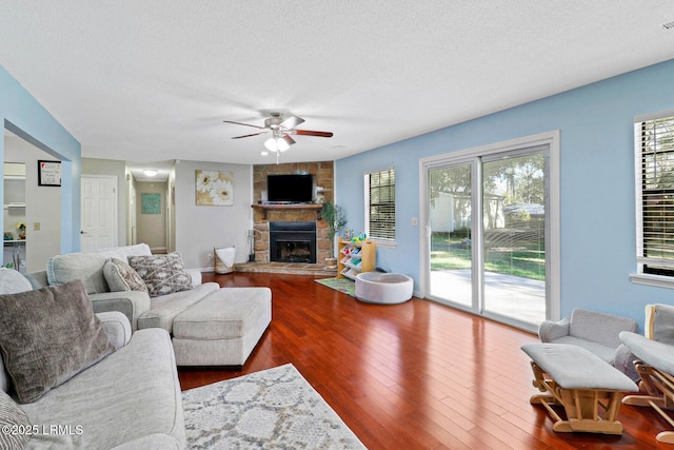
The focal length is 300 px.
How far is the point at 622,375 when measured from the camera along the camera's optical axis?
1.66 m

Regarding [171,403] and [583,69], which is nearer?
[171,403]

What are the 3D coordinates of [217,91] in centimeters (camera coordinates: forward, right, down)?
(276, -109, -122)

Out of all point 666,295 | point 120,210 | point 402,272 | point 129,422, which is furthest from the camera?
point 120,210

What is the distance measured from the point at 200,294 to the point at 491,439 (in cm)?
264

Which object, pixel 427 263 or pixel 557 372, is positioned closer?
pixel 557 372

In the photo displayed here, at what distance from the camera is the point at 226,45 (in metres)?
2.02

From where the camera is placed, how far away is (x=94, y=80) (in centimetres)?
254

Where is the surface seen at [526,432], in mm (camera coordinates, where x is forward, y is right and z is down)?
(1702, 1064, 1168)

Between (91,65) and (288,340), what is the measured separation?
2798 mm

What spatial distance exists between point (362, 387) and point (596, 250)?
233 cm

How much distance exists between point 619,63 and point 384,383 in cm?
297

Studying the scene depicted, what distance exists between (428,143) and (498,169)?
3.67 ft

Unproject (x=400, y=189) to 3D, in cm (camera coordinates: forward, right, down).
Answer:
(487, 103, -58)

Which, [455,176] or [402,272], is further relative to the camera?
[402,272]

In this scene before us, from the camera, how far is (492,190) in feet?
11.8

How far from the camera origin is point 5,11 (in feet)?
5.49

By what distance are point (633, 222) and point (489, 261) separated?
4.65 feet

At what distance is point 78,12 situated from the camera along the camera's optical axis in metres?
1.68

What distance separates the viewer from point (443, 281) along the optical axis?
13.9ft

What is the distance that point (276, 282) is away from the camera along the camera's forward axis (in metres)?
5.58

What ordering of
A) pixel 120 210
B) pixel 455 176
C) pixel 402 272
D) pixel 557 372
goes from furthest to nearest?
pixel 120 210, pixel 402 272, pixel 455 176, pixel 557 372

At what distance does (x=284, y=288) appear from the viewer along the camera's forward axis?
5.16m
